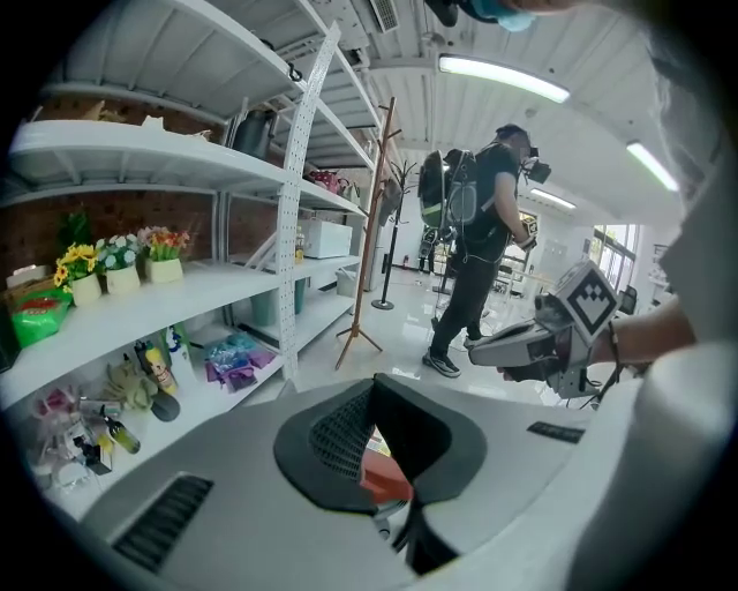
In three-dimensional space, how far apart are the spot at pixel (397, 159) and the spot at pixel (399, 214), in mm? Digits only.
2138
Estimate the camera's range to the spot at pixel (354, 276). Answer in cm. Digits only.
172.4
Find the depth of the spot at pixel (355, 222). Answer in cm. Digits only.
235.1
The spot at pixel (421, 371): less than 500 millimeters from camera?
no
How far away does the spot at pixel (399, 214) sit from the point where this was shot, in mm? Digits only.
1863
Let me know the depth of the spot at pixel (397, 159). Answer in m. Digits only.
2.989
